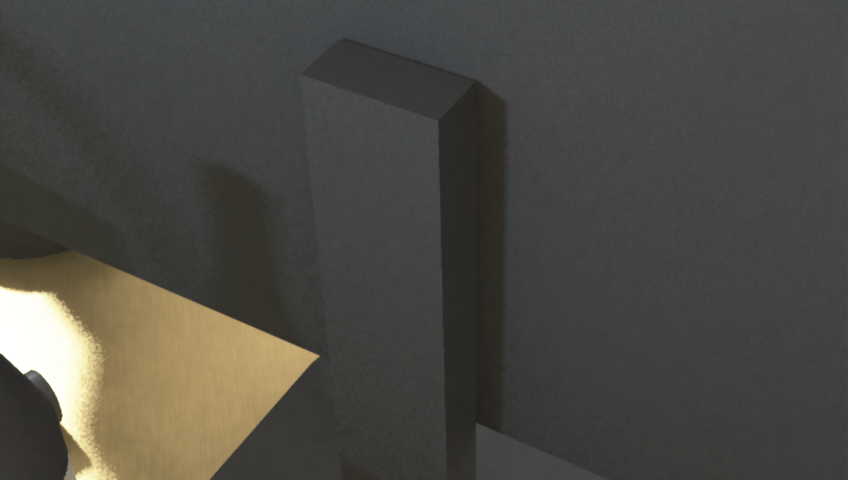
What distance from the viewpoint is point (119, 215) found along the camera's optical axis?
64.0cm

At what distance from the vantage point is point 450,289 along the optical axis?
514 mm

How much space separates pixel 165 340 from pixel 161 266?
0.448 ft

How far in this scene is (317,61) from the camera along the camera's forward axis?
1.585ft

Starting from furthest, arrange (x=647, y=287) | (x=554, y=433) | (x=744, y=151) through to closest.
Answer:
(x=554, y=433) → (x=647, y=287) → (x=744, y=151)

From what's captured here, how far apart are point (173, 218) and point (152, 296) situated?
0.193 metres

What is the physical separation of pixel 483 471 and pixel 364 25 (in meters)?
0.282

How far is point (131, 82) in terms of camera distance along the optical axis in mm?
575

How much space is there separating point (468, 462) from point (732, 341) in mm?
156

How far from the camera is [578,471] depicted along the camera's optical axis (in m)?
0.687

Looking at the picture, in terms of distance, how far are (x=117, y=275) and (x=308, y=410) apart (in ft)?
0.549

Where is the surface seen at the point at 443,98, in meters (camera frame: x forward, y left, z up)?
(0.465, -0.007, 0.047)

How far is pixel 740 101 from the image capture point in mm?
421

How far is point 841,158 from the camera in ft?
1.361

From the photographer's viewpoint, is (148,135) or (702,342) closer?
(702,342)

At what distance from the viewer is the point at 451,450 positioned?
1.882 feet

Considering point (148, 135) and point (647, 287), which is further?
point (148, 135)

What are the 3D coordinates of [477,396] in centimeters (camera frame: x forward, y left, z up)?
(58.0, -2.2, -6.5)

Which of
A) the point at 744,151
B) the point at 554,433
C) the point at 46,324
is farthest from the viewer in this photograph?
the point at 46,324

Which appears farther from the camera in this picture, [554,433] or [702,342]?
[554,433]

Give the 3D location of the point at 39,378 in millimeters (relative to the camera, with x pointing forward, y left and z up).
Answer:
(711, 197, -71)

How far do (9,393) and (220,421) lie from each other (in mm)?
215

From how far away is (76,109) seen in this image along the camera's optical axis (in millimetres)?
607
